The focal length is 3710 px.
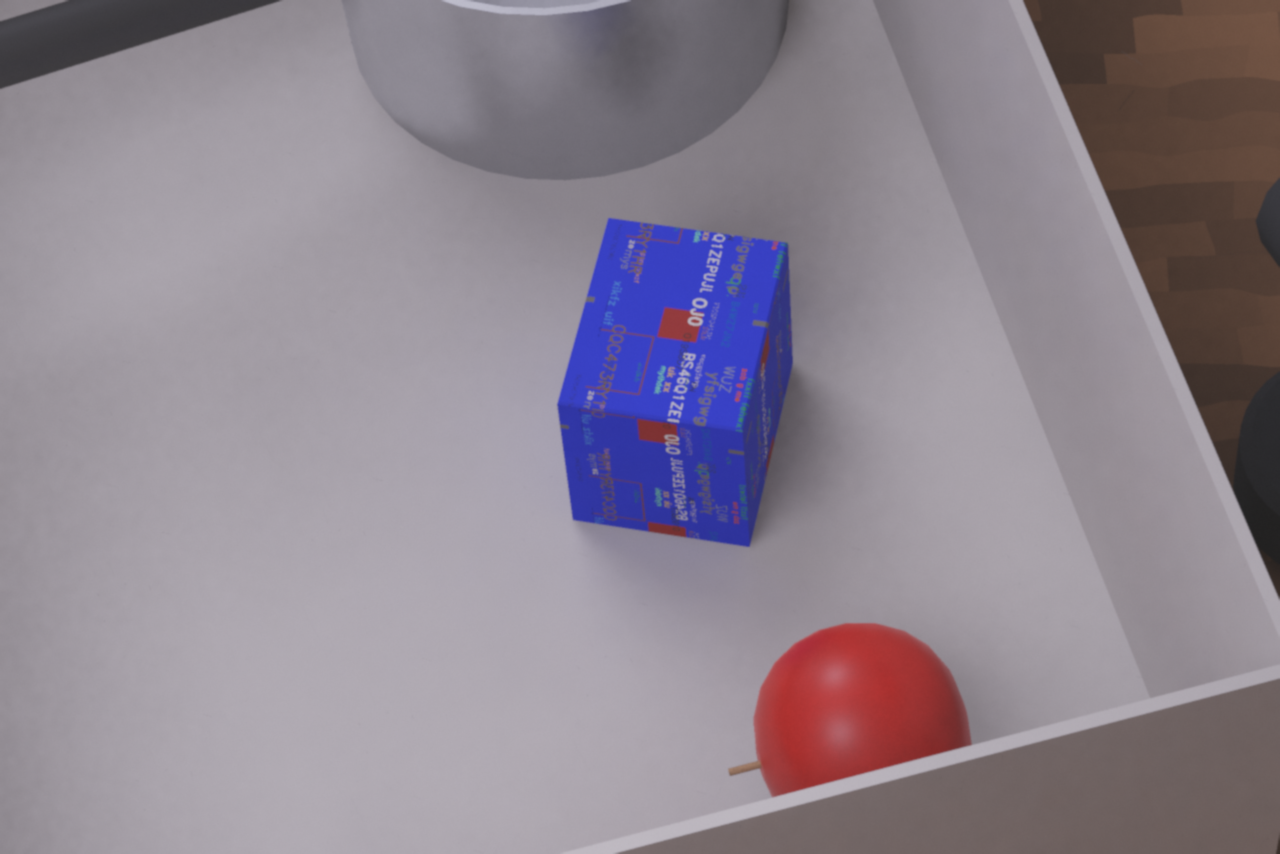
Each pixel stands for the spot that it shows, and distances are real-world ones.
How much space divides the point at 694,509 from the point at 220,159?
24.4 centimetres

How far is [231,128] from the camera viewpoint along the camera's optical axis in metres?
1.364

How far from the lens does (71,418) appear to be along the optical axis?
1.296 meters

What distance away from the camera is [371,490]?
1.272m

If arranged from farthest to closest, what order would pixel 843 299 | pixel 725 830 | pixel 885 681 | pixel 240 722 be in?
1. pixel 843 299
2. pixel 240 722
3. pixel 885 681
4. pixel 725 830

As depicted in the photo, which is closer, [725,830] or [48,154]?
[725,830]

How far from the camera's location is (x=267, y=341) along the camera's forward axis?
4.296 feet

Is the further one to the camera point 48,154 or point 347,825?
point 48,154

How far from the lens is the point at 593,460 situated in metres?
1.225

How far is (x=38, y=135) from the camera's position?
1.368 metres

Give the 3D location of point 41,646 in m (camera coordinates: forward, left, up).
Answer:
(1.244, 0.201, -0.074)

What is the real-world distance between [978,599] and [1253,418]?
10.9cm

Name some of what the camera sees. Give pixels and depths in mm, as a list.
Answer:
- box (677,381): 1203 mm

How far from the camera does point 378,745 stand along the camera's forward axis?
1.215m

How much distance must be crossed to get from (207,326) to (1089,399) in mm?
324

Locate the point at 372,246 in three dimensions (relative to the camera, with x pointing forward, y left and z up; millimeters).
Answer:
(1330, 96, 65)

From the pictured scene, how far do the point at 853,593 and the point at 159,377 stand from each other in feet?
0.851

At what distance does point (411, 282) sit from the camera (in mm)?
1320
